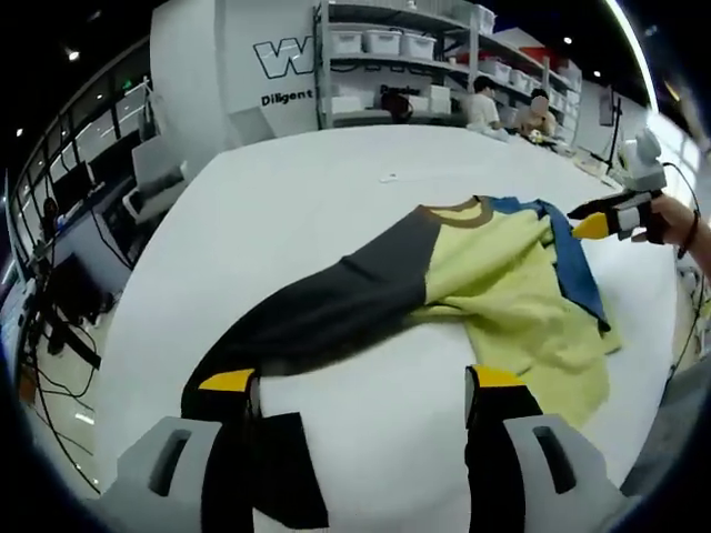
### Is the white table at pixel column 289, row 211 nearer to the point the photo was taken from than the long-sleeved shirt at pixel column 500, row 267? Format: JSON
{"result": false}

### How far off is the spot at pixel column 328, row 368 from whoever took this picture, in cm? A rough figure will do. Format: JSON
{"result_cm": 16}

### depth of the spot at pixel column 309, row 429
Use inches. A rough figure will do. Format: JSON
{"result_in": 5}

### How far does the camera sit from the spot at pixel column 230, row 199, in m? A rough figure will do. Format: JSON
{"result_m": 0.39}

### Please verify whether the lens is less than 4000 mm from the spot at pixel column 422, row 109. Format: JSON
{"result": true}

